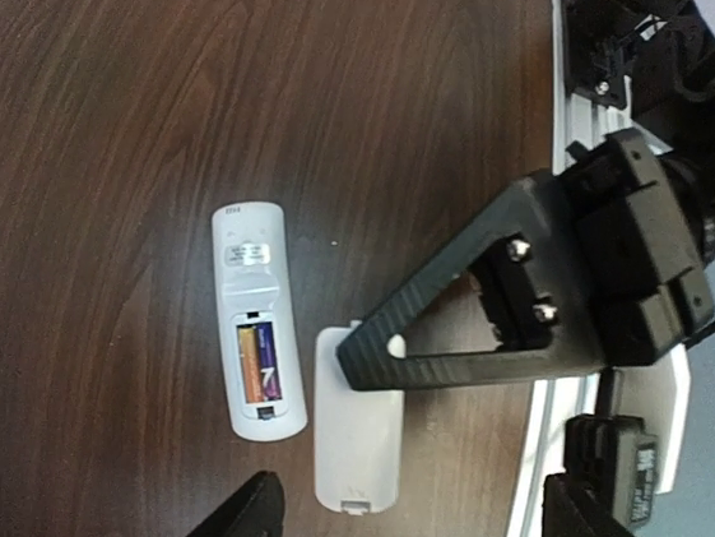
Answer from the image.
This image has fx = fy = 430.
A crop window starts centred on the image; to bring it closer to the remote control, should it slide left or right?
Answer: left
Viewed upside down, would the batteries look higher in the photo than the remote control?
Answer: yes
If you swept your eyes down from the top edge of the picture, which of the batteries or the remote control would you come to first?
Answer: the remote control
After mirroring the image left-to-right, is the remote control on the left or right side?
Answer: right
